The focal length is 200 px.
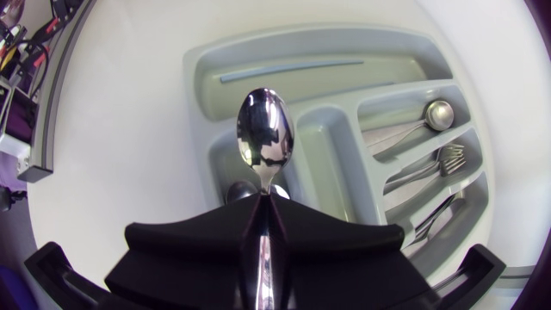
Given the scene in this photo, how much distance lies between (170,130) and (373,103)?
189 millimetres

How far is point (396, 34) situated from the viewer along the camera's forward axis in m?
0.181

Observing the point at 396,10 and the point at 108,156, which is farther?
the point at 396,10

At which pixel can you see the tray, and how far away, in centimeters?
(318,47), 19.0 centimeters

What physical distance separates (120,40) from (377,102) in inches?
13.17

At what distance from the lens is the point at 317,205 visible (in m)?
0.126

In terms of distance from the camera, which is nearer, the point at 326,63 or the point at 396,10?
the point at 326,63

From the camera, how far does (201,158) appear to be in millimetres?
134

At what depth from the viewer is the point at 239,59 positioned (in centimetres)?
17.8

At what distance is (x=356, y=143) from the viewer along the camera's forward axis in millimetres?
137

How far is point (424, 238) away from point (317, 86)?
0.225 metres

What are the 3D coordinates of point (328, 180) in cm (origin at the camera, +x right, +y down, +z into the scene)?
(5.2, 3.0, 16.1)

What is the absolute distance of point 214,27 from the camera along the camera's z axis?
0.208 metres

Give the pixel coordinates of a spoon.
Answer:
[264,137]

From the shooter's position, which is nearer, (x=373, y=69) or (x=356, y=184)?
(x=356, y=184)

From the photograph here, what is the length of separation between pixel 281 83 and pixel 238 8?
0.142m

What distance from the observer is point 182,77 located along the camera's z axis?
0.607 ft

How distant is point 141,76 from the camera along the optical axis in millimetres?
181

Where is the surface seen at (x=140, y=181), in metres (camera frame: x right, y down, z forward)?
(-0.119, 0.034, 0.154)
